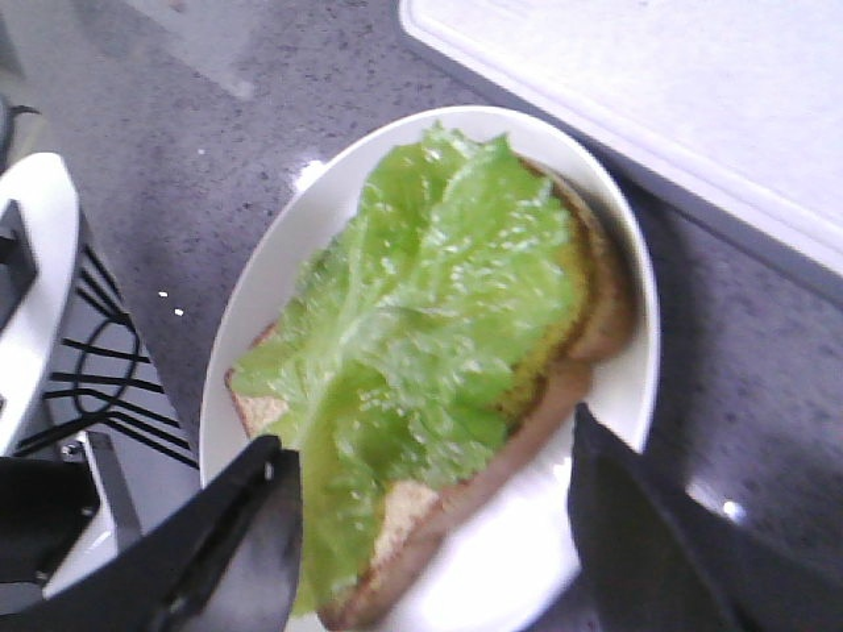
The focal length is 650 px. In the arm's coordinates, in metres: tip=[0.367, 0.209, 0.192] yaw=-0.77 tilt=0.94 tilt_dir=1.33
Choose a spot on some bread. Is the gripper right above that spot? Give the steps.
Bread: at (419, 514)
Going straight down, the gripper lands at: (593, 511)
Error right in the picture ≈ -0.046 m
Error up in the picture ≈ 0.001 m
Picture right, in the arm's axes = (cos(yaw), sin(yaw)) = (cos(-0.77), sin(-0.77)) = (0.718, -0.696)
Picture up, in the arm's axes = (-sin(yaw), cos(yaw)) = (0.696, 0.718)
Move = error right · picture right + error up · picture up = -0.046 · (0.718, -0.696) + 0.001 · (0.696, 0.718) = (-0.032, 0.033) m
Target = tip + move = (0.367, 0.209) + (-0.032, 0.033) = (0.335, 0.242) m
Length of the move = √((-0.032)² + 0.033²) = 0.046 m
Lined up (within 0.02 m)? 0.046 ≥ 0.02, so no
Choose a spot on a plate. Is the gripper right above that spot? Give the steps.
Plate: at (505, 565)
Going straight down, the gripper lands at: (593, 511)
Error right in the picture ≈ -0.027 m
Error up in the picture ≈ -0.012 m
Picture right, in the arm's axes = (cos(yaw), sin(yaw)) = (cos(-0.77), sin(-0.77)) = (0.718, -0.696)
Picture up, in the arm's axes = (-sin(yaw), cos(yaw)) = (0.696, 0.718)
Move = error right · picture right + error up · picture up = -0.027 · (0.718, -0.696) + (-0.012) · (0.696, 0.718) = (-0.028, 0.010) m
Target = tip + move = (0.367, 0.209) + (-0.028, 0.010) = (0.339, 0.219) m
Length of the move = √((-0.028)² + 0.010²) = 0.030 m
Lined up (within 0.02 m)? 0.030 ≥ 0.02, so no
